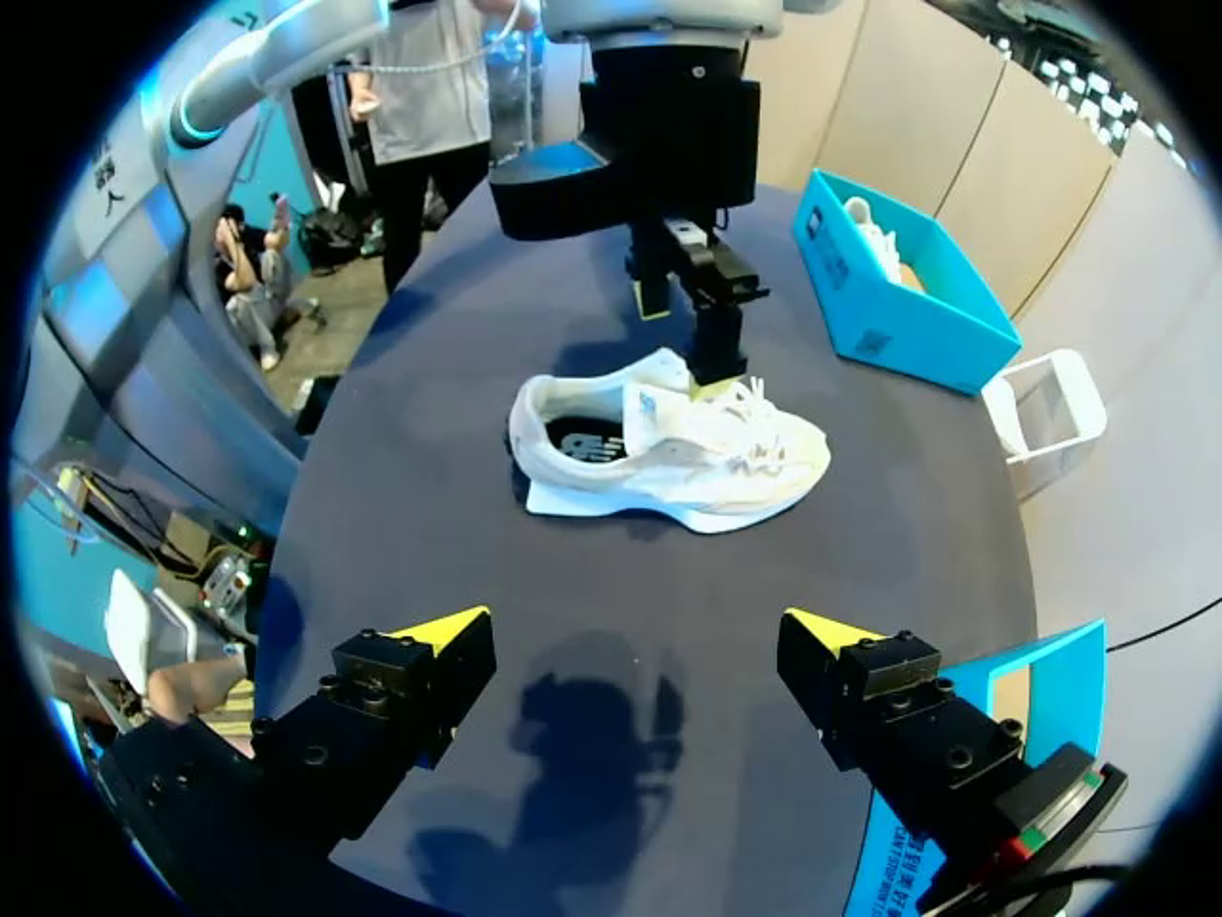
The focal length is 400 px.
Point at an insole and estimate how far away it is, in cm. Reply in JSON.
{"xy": [592, 440], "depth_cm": 34.3}
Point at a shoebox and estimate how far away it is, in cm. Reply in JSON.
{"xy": [948, 335], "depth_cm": 40.2}
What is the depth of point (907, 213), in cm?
53.9
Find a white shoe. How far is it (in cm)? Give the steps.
Pixel: (718, 438)
Opposite edges: (661, 512), (679, 358)
Span in the image = √((679 − 661)² + (512 − 358)²) = 155 px
Real span ≈ 12.4 cm
Distance = focal length × real span ÷ span in the image = 400 × 12.4 ÷ 155 = 32.0 cm
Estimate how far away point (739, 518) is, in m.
0.35
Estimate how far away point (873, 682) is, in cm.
6.6
